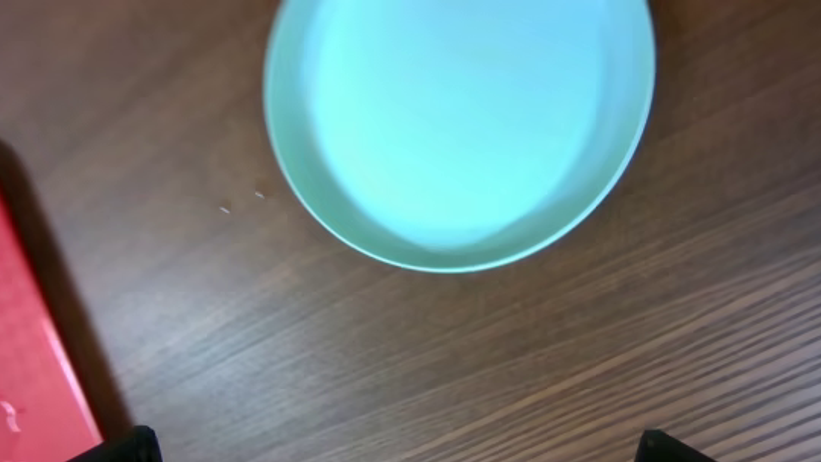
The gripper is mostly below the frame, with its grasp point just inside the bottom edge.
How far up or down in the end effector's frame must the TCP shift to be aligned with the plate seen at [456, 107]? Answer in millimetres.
For the arm to point straight at the plate seen at [456, 107], its up/down shift in the gripper's own frame is 43 millimetres up.
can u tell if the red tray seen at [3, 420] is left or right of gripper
left
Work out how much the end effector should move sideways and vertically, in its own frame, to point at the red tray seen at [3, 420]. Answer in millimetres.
The gripper should go 285 millimetres to the left and 172 millimetres down.
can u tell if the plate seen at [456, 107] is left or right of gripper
right
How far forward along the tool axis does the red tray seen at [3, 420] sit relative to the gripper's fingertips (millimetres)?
Roughly 202 millimetres ahead of the tips.
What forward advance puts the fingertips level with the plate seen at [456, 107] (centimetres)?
19.7 centimetres in the pointing direction.
